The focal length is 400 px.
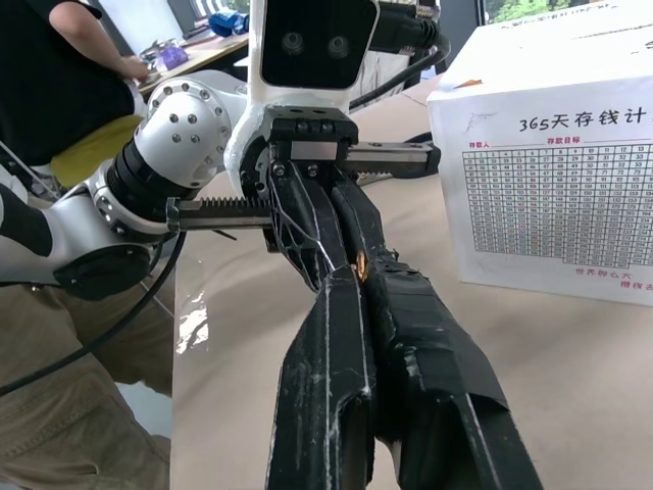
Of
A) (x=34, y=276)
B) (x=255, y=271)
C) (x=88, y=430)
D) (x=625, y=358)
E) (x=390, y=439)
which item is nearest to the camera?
(x=390, y=439)

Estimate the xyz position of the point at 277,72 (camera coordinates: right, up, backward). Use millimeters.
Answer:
(-18, 69, -160)

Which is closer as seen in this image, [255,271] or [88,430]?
[255,271]

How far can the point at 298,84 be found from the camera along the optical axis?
166 mm

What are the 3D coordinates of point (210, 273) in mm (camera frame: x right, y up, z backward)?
(-113, -29, -408)

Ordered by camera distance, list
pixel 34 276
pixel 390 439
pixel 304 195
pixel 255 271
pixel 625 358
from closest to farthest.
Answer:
pixel 390 439 < pixel 304 195 < pixel 625 358 < pixel 34 276 < pixel 255 271

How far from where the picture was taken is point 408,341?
63mm

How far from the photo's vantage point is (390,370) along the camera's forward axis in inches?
2.50

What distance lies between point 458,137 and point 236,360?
0.221 meters

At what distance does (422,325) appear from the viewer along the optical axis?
6.6 cm

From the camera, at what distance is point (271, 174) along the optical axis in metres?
0.161

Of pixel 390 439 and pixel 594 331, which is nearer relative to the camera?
pixel 390 439

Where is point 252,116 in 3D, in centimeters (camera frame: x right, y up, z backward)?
(-3.1, 5.6, -17.5)

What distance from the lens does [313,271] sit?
0.134 metres

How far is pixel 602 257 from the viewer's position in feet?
0.739

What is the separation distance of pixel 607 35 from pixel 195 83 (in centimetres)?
22.4

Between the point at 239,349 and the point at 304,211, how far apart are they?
0.206 m

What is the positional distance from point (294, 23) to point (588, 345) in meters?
0.228

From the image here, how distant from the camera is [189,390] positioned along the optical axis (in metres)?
0.300

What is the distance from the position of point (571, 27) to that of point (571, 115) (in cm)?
7.9

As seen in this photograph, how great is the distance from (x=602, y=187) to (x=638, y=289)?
0.071 m

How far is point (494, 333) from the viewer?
10.01 inches

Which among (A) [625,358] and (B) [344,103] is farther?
(A) [625,358]
